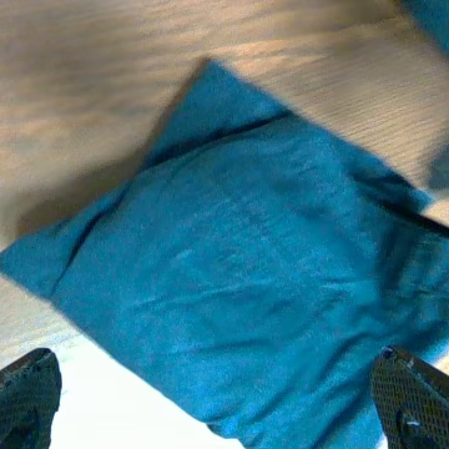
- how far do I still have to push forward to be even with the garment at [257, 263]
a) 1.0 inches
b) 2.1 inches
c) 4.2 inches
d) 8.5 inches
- d)
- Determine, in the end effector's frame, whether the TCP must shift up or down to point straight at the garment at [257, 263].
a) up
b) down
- b)
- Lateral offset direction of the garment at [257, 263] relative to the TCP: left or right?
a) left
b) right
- b)
